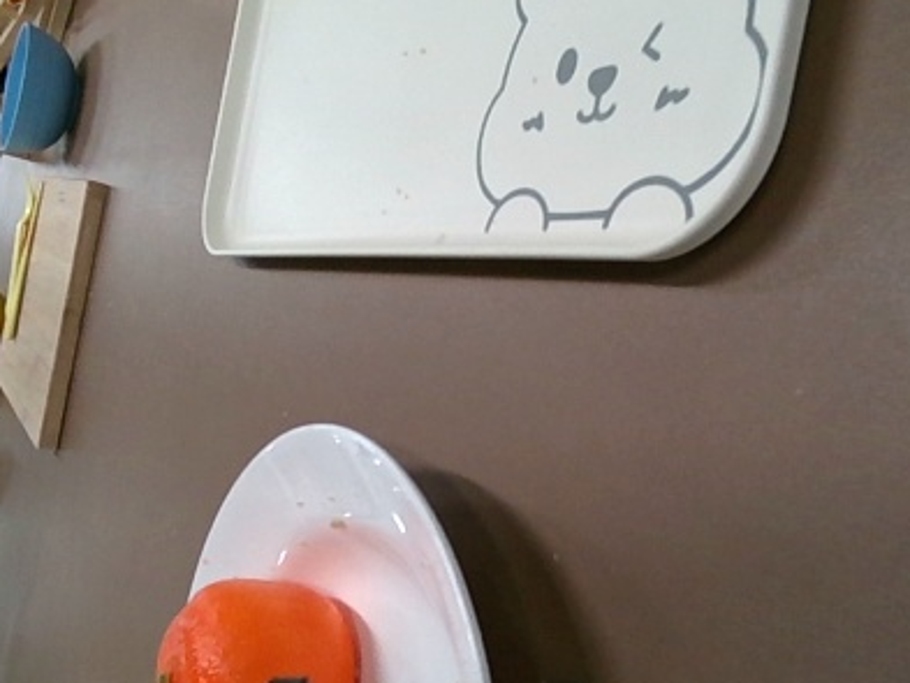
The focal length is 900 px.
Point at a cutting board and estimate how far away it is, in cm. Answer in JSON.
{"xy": [35, 357], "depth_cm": 84.4}
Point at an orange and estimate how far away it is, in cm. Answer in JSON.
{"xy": [241, 635], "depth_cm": 29.2}
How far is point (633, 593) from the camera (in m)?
0.223
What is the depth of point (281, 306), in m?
0.423
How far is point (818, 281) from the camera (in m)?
0.191
